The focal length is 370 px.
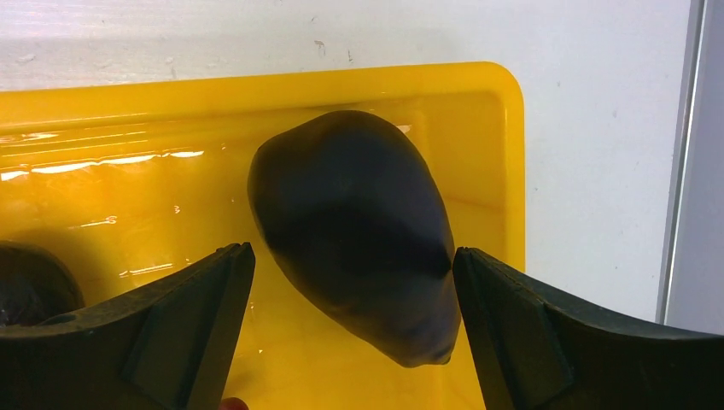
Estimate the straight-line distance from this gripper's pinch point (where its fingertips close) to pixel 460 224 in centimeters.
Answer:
7.2

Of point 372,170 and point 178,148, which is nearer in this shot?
point 372,170

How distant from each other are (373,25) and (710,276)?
14.71 inches

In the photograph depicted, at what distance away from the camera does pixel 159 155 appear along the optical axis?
0.17 meters

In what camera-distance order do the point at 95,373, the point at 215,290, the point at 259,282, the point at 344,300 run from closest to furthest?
1. the point at 95,373
2. the point at 215,290
3. the point at 344,300
4. the point at 259,282

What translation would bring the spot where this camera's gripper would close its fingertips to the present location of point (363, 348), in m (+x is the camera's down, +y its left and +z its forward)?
(0.067, -0.005, 0.071)

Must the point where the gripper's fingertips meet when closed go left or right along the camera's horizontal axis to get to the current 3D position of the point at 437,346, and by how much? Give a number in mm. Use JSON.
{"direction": "right", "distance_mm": 37}

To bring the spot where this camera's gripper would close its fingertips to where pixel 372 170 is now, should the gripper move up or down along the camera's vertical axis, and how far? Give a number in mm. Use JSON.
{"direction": "up", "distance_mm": 30}

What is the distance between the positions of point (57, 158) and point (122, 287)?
0.06 metres

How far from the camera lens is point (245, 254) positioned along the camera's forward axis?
0.456 ft

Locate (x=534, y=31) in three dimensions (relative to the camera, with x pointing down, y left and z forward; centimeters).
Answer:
(-10.5, -10.6, 22.3)

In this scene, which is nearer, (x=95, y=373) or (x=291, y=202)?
(x=95, y=373)

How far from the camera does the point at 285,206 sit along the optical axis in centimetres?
12.6

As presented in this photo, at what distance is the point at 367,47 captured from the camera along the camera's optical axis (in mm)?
192

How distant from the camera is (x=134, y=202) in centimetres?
16.6

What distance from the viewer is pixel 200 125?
168 millimetres

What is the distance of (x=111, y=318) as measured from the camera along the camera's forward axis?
2.79 inches

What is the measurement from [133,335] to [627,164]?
12.53 inches

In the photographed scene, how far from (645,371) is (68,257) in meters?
0.20

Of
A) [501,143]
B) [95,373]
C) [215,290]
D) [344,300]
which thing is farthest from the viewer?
[501,143]

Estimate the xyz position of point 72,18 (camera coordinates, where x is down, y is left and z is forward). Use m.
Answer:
(-0.076, 0.117, 0.149)

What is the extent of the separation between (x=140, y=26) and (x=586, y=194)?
28.6 cm

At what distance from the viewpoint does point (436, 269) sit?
0.458 ft

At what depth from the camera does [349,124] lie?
0.436 ft

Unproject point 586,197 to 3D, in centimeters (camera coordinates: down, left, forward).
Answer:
(-0.5, -16.2, 26.2)

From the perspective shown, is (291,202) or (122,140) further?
(122,140)
